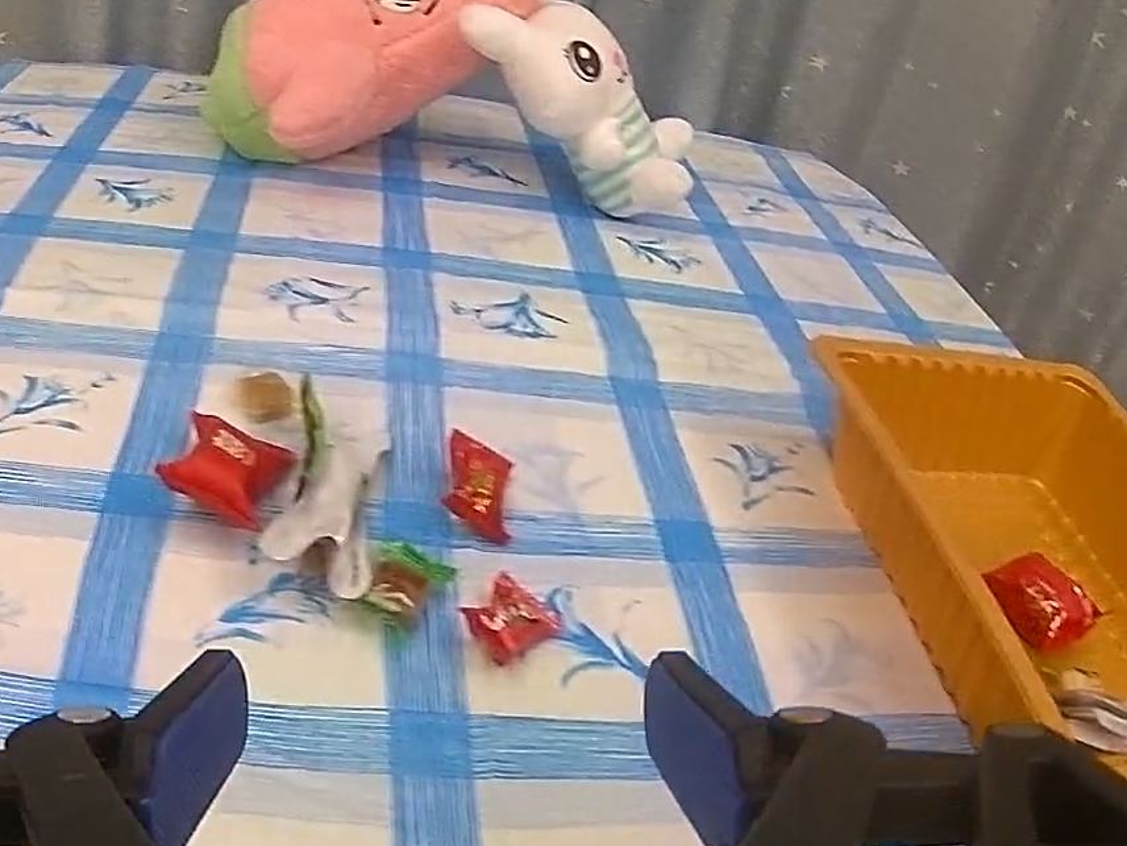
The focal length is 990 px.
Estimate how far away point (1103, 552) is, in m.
0.450
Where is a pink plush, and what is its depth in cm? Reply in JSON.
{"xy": [325, 57], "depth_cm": 58.8}
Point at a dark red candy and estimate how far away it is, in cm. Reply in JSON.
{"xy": [515, 617], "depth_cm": 35.1}
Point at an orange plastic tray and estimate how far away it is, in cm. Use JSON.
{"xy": [969, 461], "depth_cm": 49.3}
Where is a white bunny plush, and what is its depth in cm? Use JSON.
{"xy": [566, 69], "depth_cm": 59.5}
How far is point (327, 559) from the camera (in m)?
0.358
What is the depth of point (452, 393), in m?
0.478
